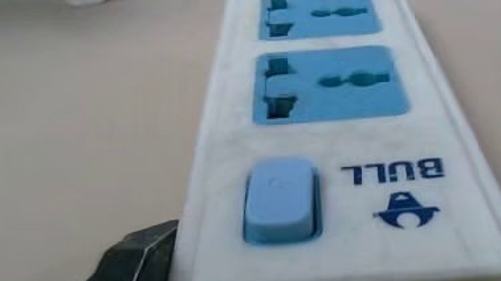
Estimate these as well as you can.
Input: How much is the width of the blue switch?
Output: About 12 mm
Input: depth of the blue switch
Output: About 82 mm
